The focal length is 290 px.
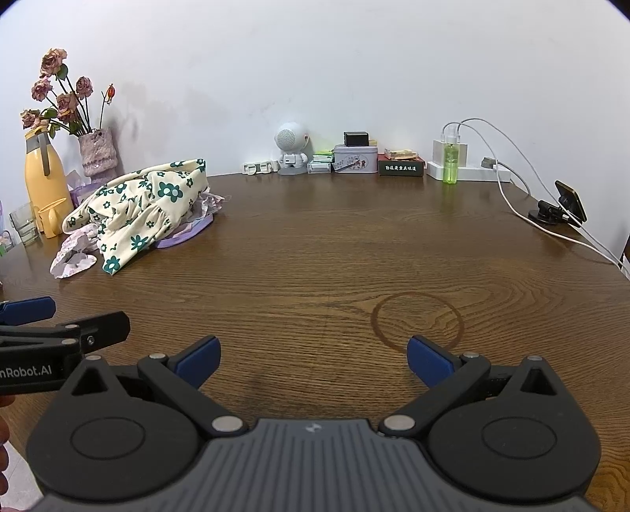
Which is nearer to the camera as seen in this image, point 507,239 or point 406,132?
point 507,239

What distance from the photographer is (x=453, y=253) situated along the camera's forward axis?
313 mm

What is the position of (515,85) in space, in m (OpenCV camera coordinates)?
(0.506, -0.462, 0.514)

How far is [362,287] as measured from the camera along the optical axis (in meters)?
0.271

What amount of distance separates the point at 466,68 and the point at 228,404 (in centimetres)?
79.7

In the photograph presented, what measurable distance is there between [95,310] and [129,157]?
76.1cm

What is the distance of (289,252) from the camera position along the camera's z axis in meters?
0.341

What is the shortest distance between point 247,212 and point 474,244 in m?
0.347

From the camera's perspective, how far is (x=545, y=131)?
54.9cm

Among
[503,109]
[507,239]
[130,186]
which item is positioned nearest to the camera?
[507,239]

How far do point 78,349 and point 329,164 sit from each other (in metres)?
0.649

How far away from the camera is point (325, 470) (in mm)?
44

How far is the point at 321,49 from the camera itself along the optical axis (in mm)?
575

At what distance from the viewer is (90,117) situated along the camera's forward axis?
2.361ft

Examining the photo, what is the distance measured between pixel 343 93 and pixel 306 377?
66.6cm

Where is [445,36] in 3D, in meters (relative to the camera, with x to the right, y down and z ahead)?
(0.313, -0.557, 0.499)

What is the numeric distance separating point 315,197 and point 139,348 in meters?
0.389

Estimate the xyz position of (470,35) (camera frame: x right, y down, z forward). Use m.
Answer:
(0.377, -0.568, 0.478)

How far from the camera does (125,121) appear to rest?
28.52 inches

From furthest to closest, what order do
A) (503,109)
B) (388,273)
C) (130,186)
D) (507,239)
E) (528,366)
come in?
(503,109) > (130,186) > (507,239) > (388,273) > (528,366)

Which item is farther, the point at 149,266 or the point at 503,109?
the point at 503,109

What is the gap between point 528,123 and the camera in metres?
0.554

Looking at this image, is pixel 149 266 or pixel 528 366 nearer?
pixel 528 366
